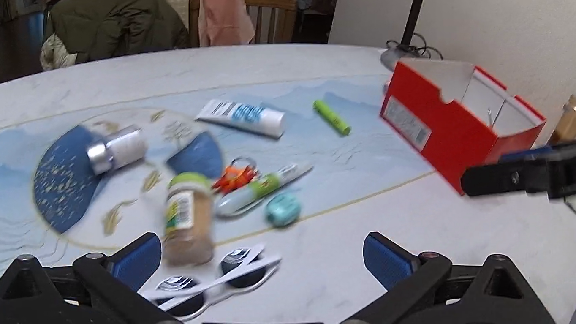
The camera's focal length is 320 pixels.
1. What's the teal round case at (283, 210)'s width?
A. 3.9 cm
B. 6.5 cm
A.
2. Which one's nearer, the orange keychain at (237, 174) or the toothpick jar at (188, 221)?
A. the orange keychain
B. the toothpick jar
B.
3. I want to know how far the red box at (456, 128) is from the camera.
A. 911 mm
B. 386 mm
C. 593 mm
B.
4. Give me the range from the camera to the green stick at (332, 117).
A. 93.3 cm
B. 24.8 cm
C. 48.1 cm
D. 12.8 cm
C.
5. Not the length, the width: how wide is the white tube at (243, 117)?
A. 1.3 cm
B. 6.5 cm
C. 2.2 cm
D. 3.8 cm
D.
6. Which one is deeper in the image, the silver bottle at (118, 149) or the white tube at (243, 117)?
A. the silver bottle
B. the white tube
B.
